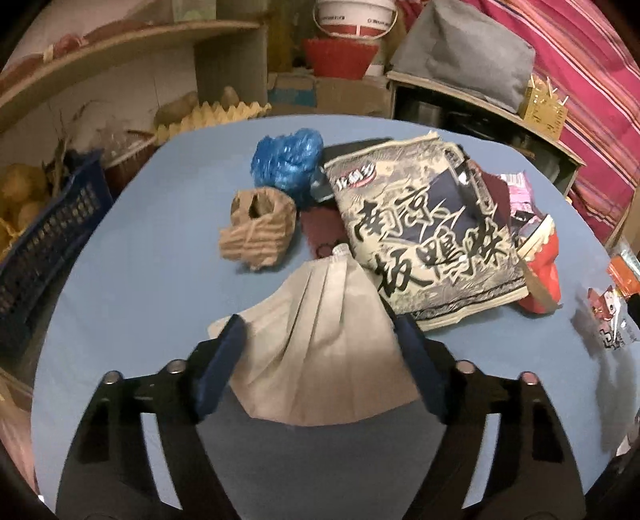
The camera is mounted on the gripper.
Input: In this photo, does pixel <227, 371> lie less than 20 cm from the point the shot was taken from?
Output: yep
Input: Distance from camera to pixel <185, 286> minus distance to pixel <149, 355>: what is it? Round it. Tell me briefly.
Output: Depth difference is 4 cm.
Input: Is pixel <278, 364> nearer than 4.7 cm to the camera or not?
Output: nope
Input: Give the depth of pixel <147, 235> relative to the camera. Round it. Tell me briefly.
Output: It's roughly 18 cm from the lens.
